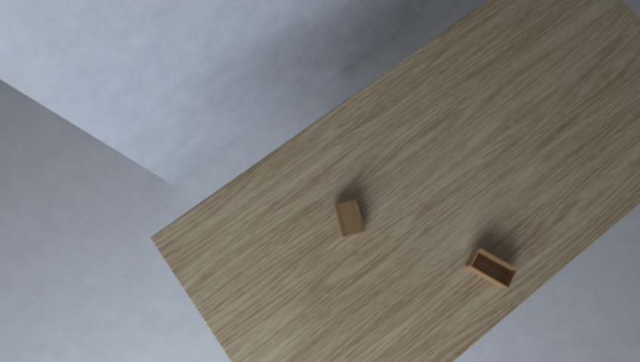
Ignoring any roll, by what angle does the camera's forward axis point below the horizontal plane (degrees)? 77°.
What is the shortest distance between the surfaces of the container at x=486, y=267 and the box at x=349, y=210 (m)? 0.199 metres.
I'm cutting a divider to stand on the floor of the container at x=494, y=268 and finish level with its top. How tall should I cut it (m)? 0.028 metres.
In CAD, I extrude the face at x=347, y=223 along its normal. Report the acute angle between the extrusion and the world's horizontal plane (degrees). 90°.
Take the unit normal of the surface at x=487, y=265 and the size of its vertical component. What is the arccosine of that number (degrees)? 0°.
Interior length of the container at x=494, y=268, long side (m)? 0.073 metres.
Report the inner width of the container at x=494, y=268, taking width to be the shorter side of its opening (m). 0.035 metres.
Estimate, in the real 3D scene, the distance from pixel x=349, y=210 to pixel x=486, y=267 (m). 0.280 metres.
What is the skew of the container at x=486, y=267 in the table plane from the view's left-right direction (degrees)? 30°.
